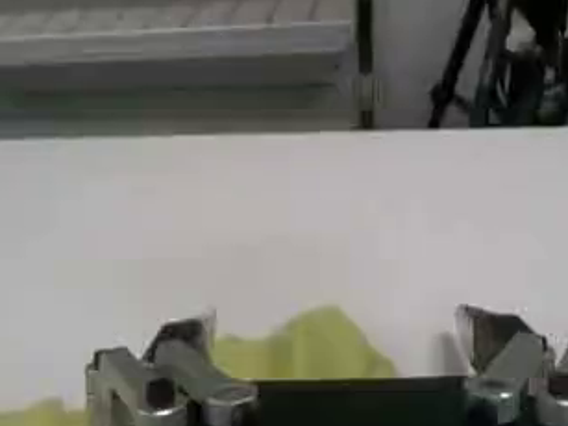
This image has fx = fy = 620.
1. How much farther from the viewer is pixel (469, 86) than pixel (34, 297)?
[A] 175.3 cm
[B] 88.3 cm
B
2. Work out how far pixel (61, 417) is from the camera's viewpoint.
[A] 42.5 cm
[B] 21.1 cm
B
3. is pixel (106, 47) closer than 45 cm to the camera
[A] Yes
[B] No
B
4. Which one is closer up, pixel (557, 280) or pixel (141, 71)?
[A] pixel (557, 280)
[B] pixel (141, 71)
A
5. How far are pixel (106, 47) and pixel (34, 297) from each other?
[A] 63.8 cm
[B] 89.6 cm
A
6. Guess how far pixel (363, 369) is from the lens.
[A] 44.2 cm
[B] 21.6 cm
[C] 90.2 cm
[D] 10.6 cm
B
